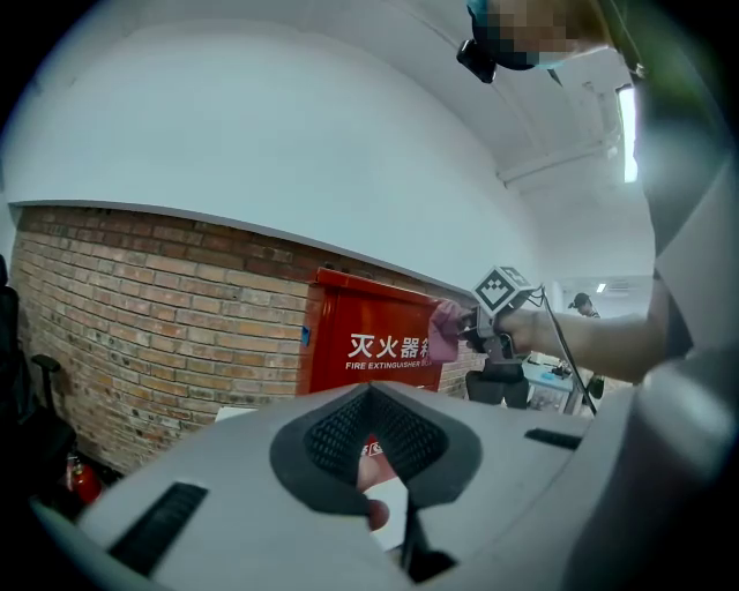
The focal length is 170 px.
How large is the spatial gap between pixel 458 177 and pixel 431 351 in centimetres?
123.8

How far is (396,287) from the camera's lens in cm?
34.3

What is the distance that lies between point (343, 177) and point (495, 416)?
2.541ft

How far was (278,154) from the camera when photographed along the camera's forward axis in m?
0.48

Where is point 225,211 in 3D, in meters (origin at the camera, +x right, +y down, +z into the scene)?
(-0.445, -0.265, 0.422)

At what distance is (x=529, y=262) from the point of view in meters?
1.71

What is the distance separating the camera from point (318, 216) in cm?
56.8

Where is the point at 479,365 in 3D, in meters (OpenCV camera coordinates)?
(0.960, 0.596, 1.311)

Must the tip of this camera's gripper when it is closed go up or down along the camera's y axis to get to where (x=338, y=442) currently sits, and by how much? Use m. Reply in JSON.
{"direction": "down", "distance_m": 0.022}

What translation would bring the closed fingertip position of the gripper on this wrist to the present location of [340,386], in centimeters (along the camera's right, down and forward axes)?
(-6.0, 11.0, 18.6)

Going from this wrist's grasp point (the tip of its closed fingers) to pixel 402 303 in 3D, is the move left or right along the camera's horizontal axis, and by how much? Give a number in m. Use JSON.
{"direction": "right", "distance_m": 0.061}

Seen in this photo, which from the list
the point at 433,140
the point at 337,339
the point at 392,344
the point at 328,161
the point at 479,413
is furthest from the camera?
the point at 433,140

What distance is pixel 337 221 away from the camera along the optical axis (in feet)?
1.98

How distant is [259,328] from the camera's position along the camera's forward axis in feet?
1.96

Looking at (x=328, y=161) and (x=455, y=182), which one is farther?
(x=455, y=182)

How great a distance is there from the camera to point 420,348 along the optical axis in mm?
382

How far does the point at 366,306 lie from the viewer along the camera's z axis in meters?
0.32

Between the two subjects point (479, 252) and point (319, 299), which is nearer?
point (319, 299)

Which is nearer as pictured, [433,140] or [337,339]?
[337,339]

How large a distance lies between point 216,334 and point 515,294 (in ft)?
2.79

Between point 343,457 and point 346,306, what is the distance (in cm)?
24.0

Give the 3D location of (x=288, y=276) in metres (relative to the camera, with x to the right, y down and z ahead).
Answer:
(-0.318, -0.080, 0.650)

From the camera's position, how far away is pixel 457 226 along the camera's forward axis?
0.95 meters

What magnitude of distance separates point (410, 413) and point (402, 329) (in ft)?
0.94

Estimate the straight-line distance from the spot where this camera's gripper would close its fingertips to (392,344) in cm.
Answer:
24.2

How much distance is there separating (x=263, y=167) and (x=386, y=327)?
2.124 feet

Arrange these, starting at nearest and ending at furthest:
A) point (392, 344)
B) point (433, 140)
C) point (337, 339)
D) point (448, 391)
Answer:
point (337, 339) → point (392, 344) → point (433, 140) → point (448, 391)
